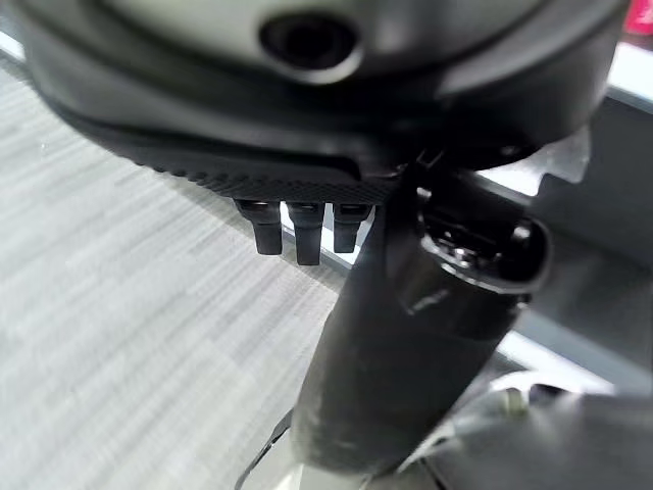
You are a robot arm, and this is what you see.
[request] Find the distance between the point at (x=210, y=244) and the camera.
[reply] ~74.4 cm
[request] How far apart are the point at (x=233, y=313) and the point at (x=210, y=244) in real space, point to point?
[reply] ~20.0 cm
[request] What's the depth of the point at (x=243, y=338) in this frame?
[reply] ~61.4 cm
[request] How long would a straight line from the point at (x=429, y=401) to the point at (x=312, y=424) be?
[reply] ~4.9 cm
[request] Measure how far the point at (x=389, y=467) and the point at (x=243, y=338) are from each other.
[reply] ~55.4 cm
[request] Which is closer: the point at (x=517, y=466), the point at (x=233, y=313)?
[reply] the point at (x=517, y=466)
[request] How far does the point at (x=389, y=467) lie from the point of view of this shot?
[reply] ~10.9 cm
